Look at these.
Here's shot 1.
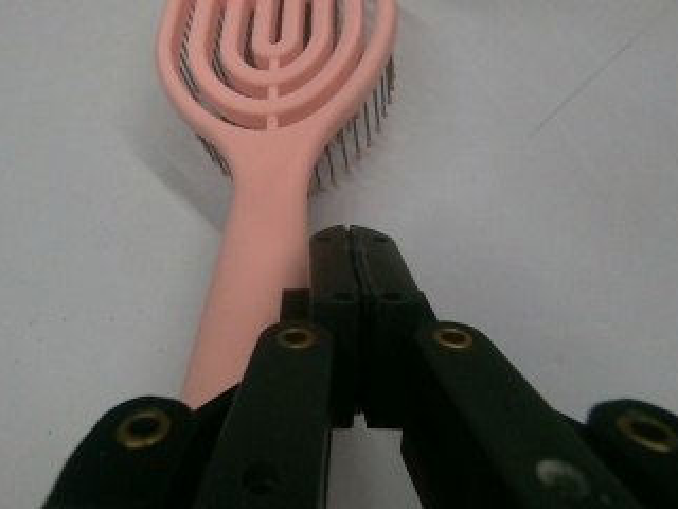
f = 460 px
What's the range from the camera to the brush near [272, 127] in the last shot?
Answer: Approx. 12.5 cm
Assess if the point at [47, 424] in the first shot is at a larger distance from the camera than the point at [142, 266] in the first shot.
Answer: No
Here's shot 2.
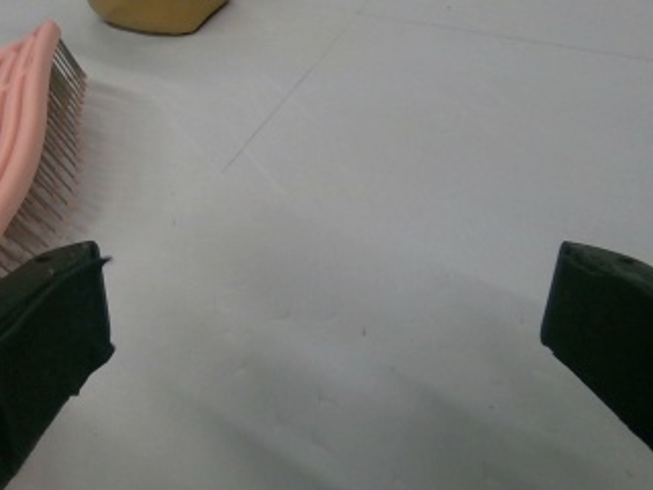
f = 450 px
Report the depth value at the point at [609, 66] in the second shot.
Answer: Approx. 20.5 cm
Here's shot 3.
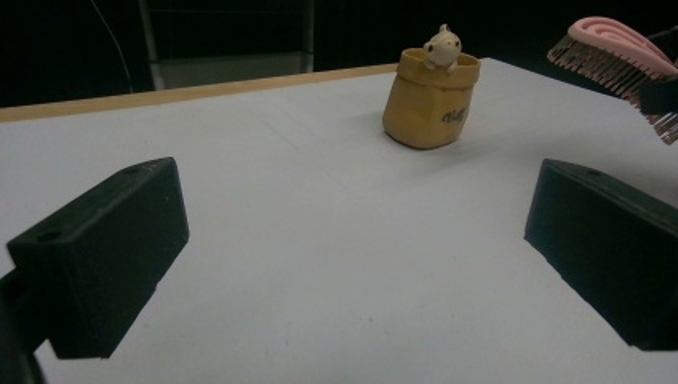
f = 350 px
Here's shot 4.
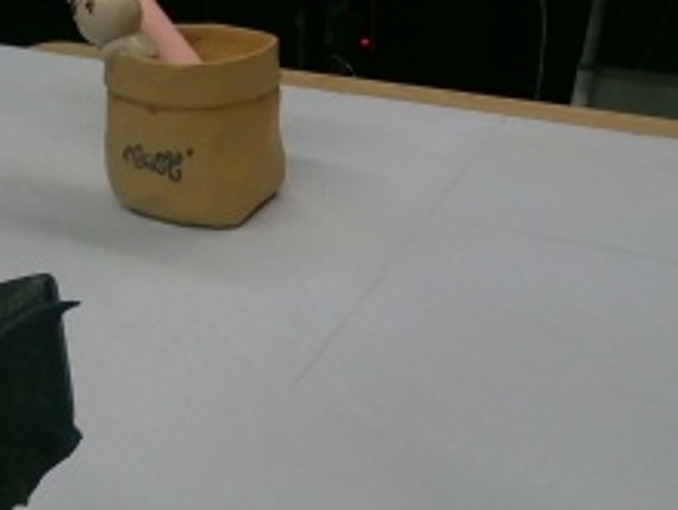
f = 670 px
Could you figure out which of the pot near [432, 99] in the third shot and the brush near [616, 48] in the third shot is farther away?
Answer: The pot
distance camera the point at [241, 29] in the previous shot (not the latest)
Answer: Approx. 161.6 cm
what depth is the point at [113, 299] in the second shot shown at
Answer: Approx. 13.8 cm
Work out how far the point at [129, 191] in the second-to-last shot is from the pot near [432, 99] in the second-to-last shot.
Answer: Approx. 27.8 cm
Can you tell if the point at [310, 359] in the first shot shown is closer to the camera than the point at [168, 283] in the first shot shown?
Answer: Yes
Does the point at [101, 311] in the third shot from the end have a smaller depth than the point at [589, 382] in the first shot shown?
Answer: Yes
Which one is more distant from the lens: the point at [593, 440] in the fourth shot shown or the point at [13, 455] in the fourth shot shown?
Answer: The point at [593, 440] in the fourth shot shown
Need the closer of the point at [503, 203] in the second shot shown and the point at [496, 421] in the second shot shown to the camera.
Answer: The point at [496, 421] in the second shot shown
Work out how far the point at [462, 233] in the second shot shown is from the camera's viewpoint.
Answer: Approx. 15.2 cm
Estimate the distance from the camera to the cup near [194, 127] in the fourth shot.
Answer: Approx. 28.2 cm
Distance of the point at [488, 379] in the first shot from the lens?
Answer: Approx. 6.4 cm
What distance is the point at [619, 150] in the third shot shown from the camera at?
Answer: Approx. 37.8 cm
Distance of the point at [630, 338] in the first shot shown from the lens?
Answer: Approx. 12.7 cm
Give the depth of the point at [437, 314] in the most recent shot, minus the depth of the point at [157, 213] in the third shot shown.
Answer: 17.3 cm
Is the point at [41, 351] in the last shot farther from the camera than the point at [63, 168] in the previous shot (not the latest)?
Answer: No
